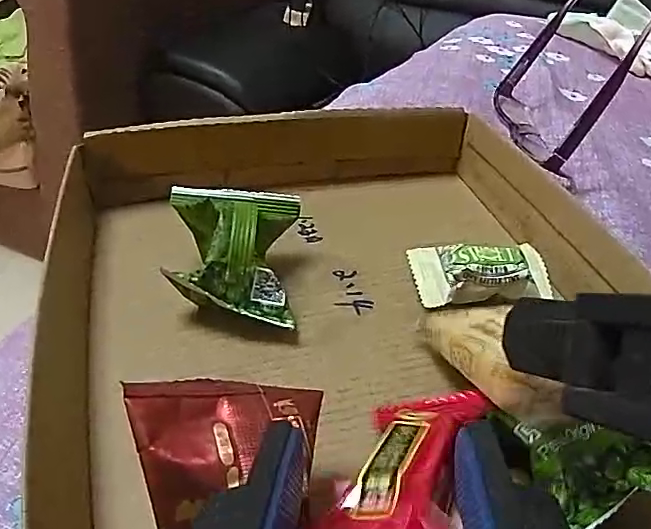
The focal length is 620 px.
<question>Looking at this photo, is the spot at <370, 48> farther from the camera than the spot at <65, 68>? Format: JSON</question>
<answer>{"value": true}</answer>
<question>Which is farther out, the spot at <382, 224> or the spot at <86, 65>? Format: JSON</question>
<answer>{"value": "spot at <86, 65>"}</answer>
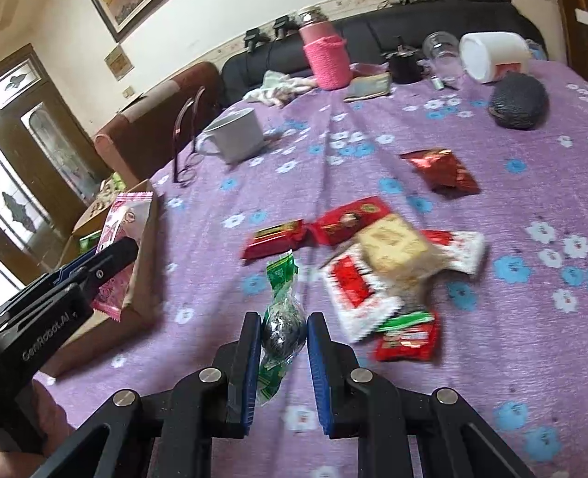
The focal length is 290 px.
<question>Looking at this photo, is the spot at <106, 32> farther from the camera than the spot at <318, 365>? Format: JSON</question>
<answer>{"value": true}</answer>
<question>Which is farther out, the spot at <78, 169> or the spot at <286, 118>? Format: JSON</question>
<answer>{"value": "spot at <78, 169>"}</answer>
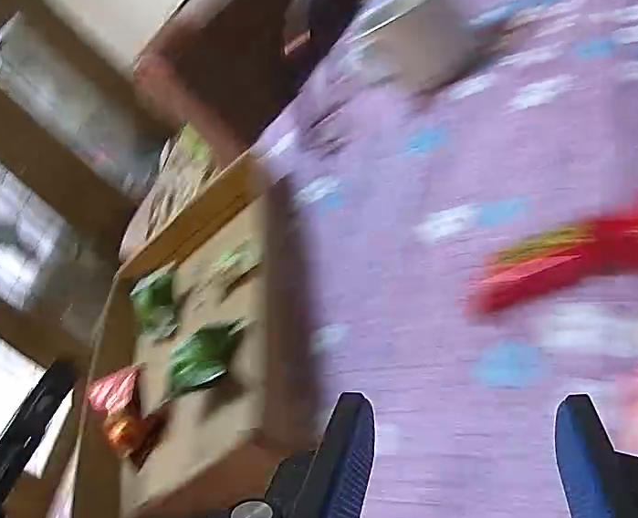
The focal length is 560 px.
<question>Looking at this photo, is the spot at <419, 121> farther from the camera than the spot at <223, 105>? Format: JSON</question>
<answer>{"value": false}</answer>
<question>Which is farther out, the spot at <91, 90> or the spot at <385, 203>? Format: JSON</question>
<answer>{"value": "spot at <91, 90>"}</answer>
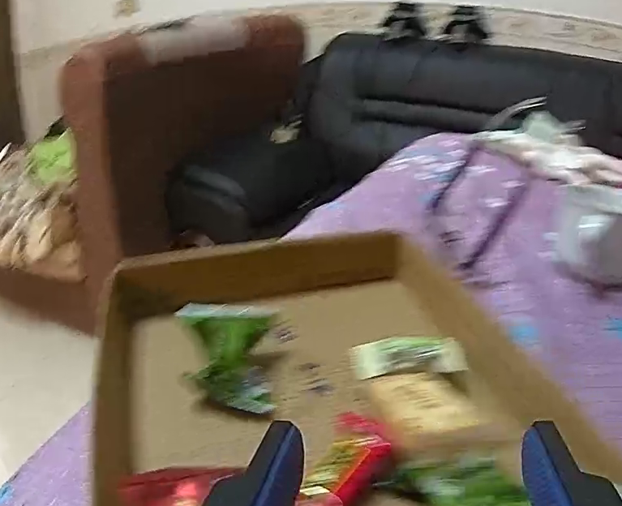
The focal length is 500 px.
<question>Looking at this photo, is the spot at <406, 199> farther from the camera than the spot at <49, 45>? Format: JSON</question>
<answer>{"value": false}</answer>
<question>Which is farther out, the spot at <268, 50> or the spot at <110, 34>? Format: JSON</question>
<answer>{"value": "spot at <110, 34>"}</answer>
